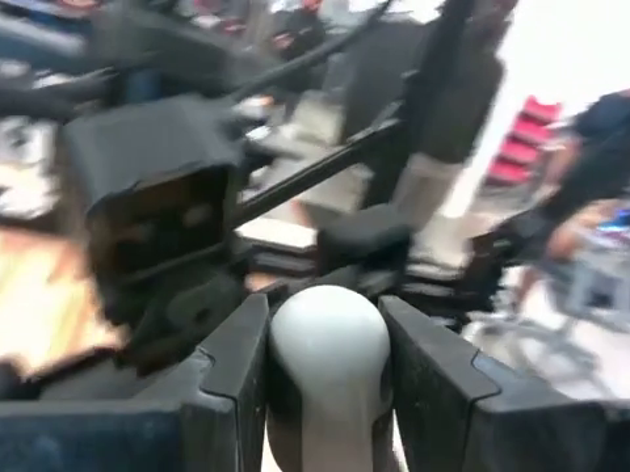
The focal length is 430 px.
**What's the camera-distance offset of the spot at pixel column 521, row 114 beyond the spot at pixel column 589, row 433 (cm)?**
366.6 cm

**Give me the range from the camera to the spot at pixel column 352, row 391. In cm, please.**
8.4 cm

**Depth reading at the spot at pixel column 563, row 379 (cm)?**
221.2 cm

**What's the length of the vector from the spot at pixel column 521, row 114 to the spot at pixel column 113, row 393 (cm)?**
415.5 cm

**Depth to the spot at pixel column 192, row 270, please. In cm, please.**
14.5 cm

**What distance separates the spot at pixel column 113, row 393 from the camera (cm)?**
12.1 cm

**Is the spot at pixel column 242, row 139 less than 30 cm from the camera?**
yes

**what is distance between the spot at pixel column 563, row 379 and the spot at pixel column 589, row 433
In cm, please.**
259.0 cm

